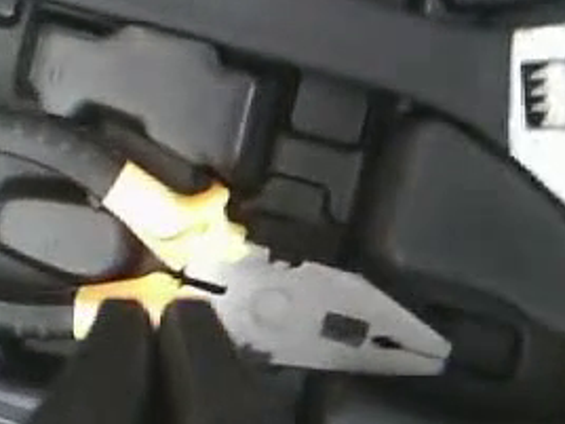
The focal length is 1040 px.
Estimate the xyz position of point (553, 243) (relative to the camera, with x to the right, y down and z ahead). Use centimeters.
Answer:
(5.9, 0.6, 24.4)

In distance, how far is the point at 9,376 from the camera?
0.242m

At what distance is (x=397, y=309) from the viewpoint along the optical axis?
0.250 meters

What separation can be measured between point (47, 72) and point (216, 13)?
0.042 meters

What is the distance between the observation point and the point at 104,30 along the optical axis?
0.240 m

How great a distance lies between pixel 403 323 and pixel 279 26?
0.243ft

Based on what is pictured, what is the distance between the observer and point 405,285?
252 millimetres

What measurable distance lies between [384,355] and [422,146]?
0.161 ft

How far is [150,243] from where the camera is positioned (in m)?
0.243

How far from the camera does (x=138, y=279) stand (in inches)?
9.79

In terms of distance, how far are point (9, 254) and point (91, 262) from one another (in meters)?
0.023

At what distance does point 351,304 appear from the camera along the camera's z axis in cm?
24.9

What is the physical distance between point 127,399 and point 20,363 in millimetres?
161

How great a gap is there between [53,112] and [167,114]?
27 mm

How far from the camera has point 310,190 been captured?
265mm

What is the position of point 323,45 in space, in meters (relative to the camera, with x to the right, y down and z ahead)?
(0.009, -0.038, 0.239)

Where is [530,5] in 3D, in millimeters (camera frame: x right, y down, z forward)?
(55, -47, 244)

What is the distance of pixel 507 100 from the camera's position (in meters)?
0.244
